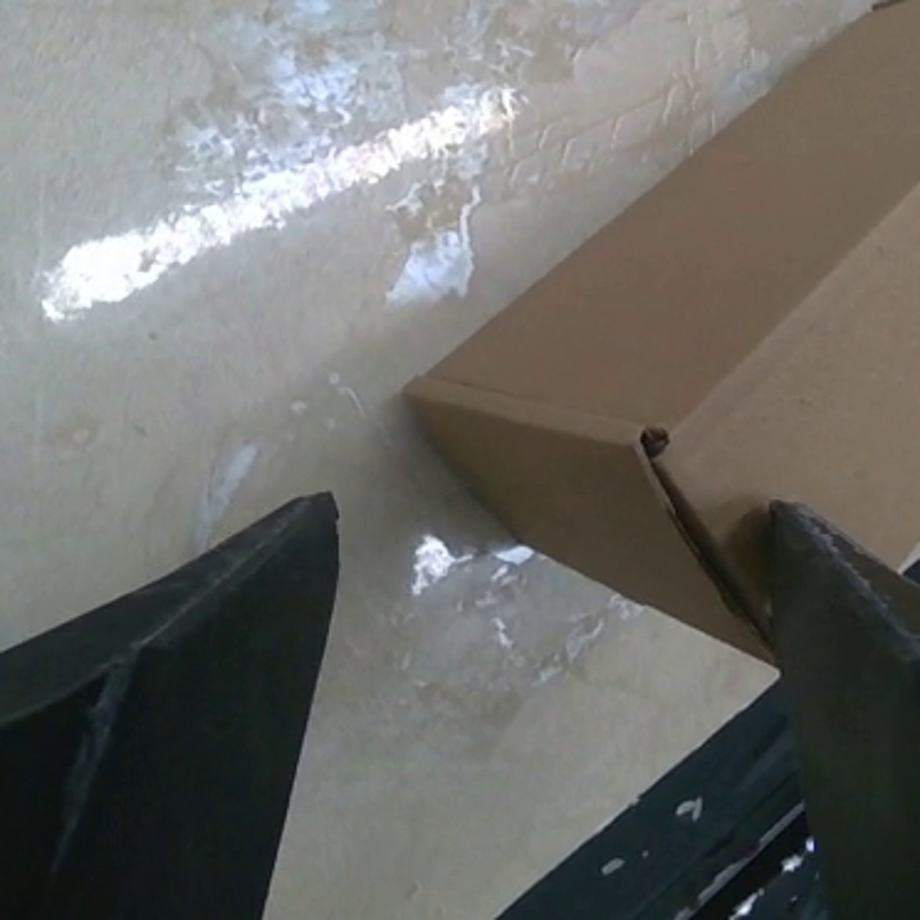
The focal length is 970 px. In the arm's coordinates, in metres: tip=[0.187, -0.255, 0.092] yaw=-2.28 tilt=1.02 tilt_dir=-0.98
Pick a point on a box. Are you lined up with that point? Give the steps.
Box: at (819, 320)
Spot straight below the gripper: (414, 509)
Offset right in the image ≈ 0.038 m
Offset up in the image ≈ 0.031 m
Image right, in the arm's axes = (cos(yaw), sin(yaw)) = (cos(-2.28), sin(-2.28)) = (-0.651, -0.759)
Image up, in the arm's axes = (-sin(yaw), cos(yaw)) = (0.759, -0.651)
Move = offset right × image right + offset up × image up = 0.038 × (-0.651, -0.759) + 0.031 × (0.759, -0.651) = (-0.001, -0.049) m
Goal = tip + move = (0.187, -0.255) + (-0.001, -0.049) = (0.186, -0.304) m
Distance to move = √((-0.001)² + (-0.049)²) = 0.049 m
Lined up (within 0.02 m)? 0.049 ≥ 0.02, so no
